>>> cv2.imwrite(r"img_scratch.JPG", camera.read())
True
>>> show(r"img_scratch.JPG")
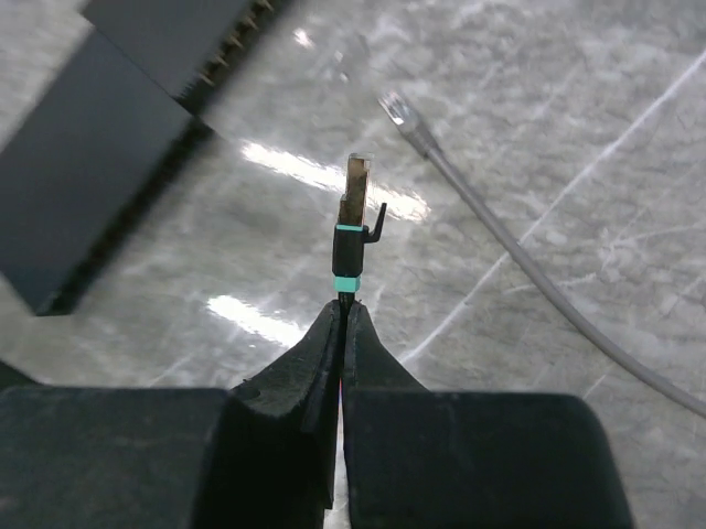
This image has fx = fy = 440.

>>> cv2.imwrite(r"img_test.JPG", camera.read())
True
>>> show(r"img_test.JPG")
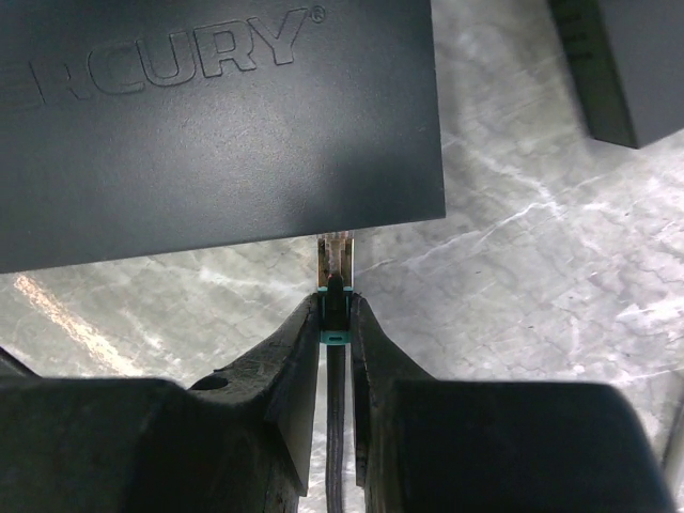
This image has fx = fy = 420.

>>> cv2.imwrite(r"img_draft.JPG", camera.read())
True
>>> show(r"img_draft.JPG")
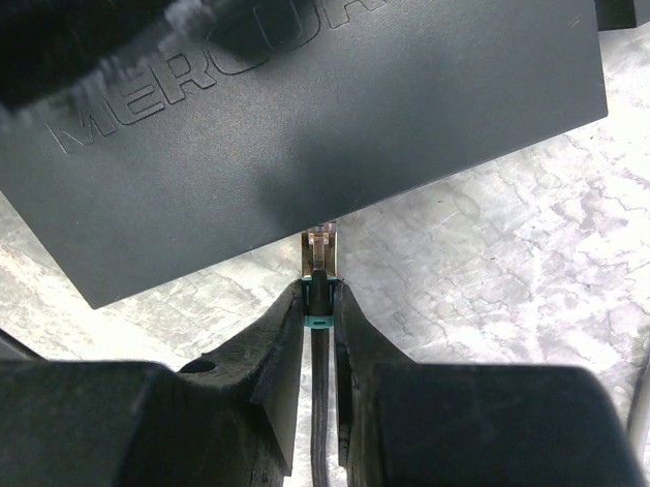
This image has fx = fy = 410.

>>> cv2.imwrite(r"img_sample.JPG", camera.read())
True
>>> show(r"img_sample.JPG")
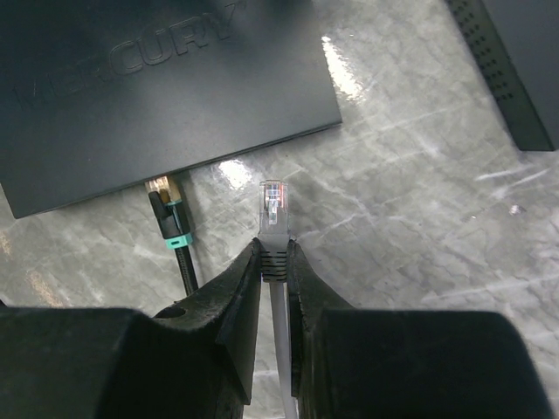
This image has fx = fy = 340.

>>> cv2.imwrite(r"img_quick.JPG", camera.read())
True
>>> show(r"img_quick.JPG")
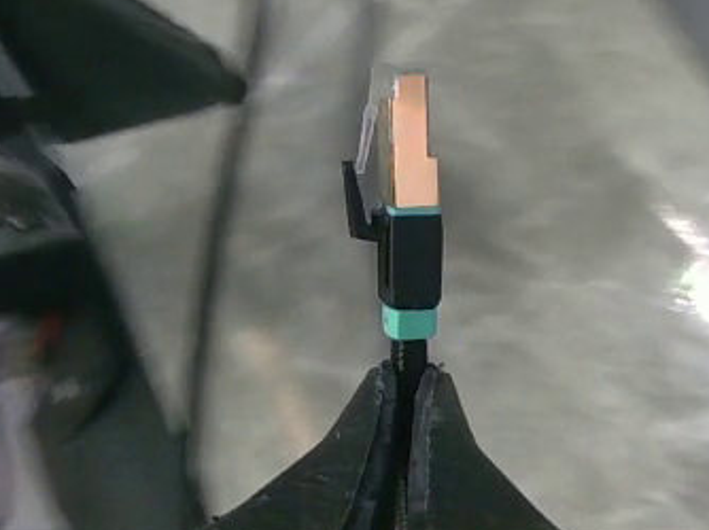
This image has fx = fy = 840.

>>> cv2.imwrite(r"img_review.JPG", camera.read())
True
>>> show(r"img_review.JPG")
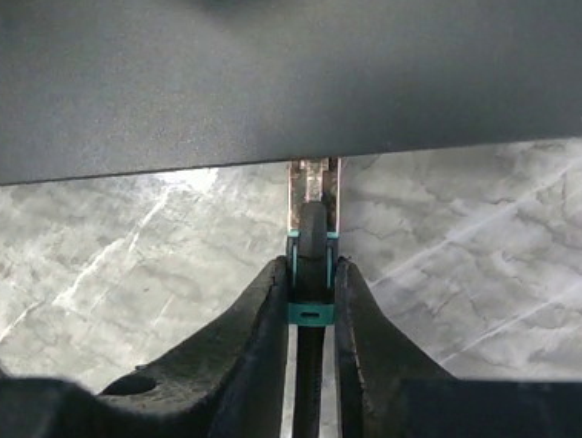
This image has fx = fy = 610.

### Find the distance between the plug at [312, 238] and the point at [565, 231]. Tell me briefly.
Close to 2.6 inches.

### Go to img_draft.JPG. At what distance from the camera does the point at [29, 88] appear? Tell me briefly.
Somewhere near 4.1 inches.

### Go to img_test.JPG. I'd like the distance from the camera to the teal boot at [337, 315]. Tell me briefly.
Around 5.4 inches.

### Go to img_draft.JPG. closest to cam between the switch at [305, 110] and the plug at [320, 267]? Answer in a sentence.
The nearer one is the switch.

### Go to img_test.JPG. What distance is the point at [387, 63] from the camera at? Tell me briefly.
Close to 3.9 inches.

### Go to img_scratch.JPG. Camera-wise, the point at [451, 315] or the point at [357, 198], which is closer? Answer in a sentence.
I'd say the point at [357, 198].

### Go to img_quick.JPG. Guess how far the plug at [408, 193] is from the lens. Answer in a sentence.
That's 5.2 inches.

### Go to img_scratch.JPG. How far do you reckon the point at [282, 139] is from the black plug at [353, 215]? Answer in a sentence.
I'd say 5.9 inches.

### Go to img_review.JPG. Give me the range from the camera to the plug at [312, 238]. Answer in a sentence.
I'd say 5.4 inches.

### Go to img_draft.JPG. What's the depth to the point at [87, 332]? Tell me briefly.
6.6 inches.

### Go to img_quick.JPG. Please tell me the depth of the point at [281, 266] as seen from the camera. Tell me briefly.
About 13.4 inches from the camera.

